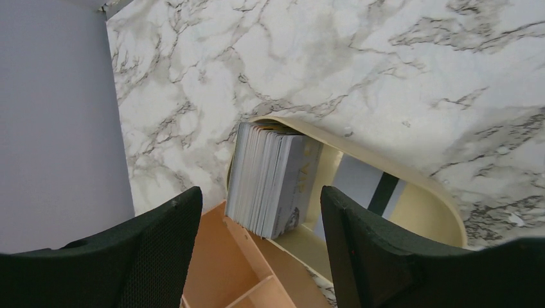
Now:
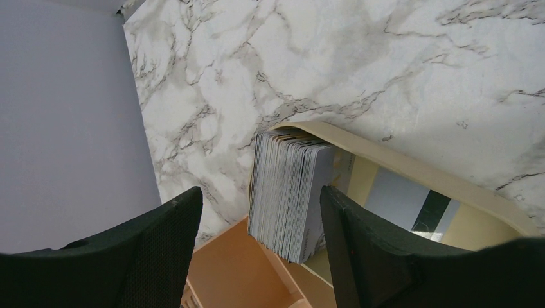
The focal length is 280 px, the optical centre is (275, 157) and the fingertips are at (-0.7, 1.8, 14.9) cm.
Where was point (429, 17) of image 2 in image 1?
[383, 38]
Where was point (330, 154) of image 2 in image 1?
[301, 143]
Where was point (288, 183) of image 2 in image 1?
[264, 167]
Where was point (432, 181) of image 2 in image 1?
[385, 167]
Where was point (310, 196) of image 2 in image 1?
[284, 178]
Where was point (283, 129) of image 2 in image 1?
[262, 121]
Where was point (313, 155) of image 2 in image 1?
[288, 142]
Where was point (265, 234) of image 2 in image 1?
[241, 214]
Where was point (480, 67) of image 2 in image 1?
[419, 79]
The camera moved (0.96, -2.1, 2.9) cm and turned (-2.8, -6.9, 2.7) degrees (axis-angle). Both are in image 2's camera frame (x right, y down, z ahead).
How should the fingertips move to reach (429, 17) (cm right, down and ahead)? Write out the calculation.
In image 1: (383, 38)
Lens distortion: small
With the camera's turn undone = (383, 38) rotated by (2.8, 6.9, -2.7) degrees = (420, 8)
Disparity in x = 420 - 429 = -9 px, too small to triangulate
Estimated depth ≈ 17.0 cm
Right of the camera ≈ 9.5 cm
Down from the camera ≈ -8.6 cm
Offset = (right, down, depth) - fingertips = (9.5, -8.6, 17.0) - (-0.7, 1.8, 14.9) = (10.2, -10.4, 2.1) cm
Between the fingers? no
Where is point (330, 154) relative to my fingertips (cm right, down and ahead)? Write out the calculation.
In image 1: (301, 143)
Lens distortion: small
With the camera's turn undone = (301, 143) rotated by (2.8, 6.9, -2.7) degrees = (335, 127)
Disparity in y = 127 - 154 = -27 px
Pixels from centre = 127 - 157 = -30 px
Depth = (focal length * move down - pixels from centre * move ahead) / disparity = (280 * (-2.1) - (-30) * 2.9) / (-27) = (-588 - (-87)) / (-27) = -501 / (-27) = 18.6 cm
Right of the camera = (x - centre x) * depth / focal length = (330 - 275) * 18.6 / 280 = 3.7 cm
Down from the camera = (y - centre y) * depth / focal length = (154 - 157) * 18.6 / 280 = -0.2 cm
Offset = (right, down, depth) - fingertips = (3.7, -0.2, 18.6) - (-0.7, 1.8, 14.9) = (4.4, -2.0, 3.7) cm
Between the fingers? no
